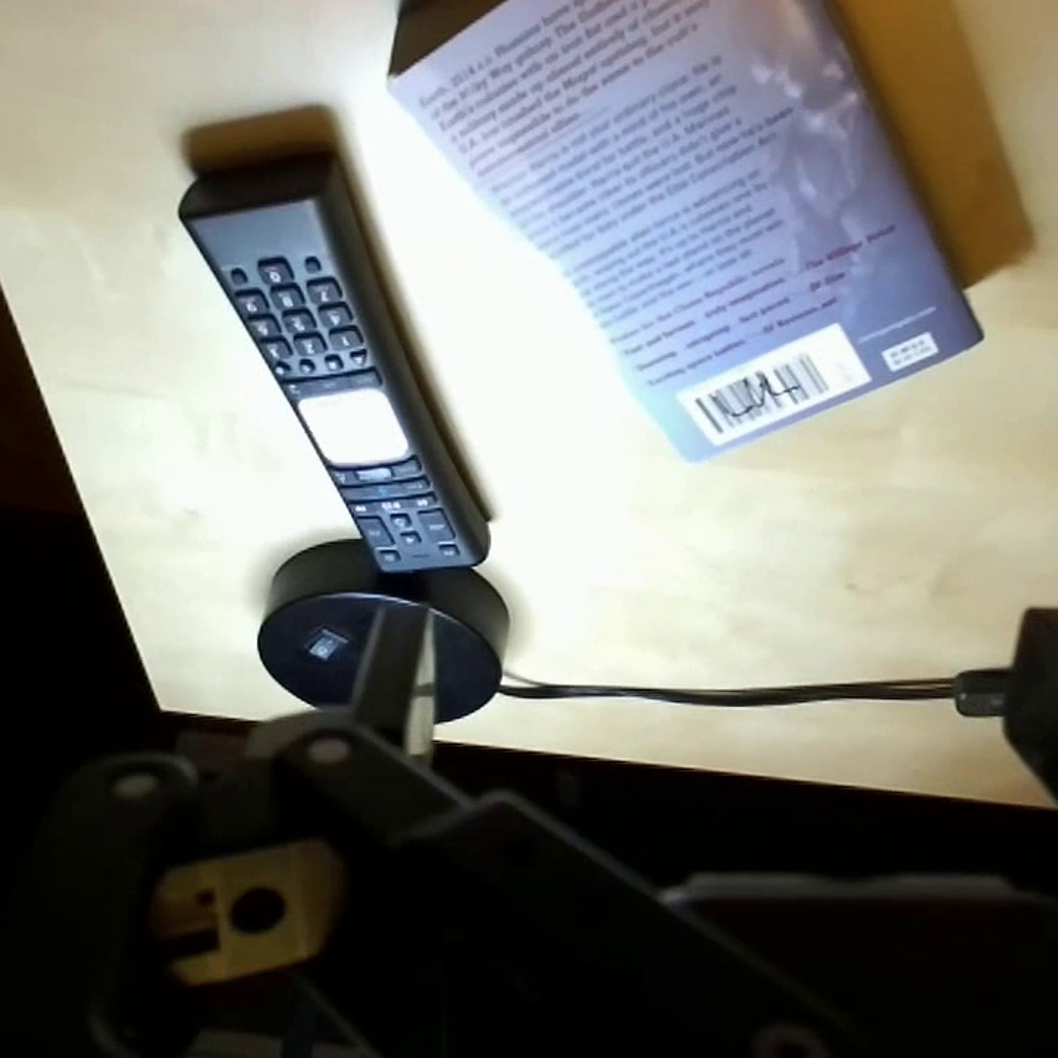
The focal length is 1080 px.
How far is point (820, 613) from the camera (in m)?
0.495
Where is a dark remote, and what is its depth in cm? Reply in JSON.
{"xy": [344, 369], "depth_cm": 36.7}
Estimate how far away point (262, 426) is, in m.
0.432
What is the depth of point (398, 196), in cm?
34.5
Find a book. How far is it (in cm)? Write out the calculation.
Location: (694, 222)
Edges: (552, 263), (873, 109)
Apparent size = sqrt((873 - 552)**2 + (263 - 109)**2) = 356 px
Real size ~ 9.3 cm
Depth = focal length * real size / apparent size = 1080 * 9.3 / 356 = 28.2 cm
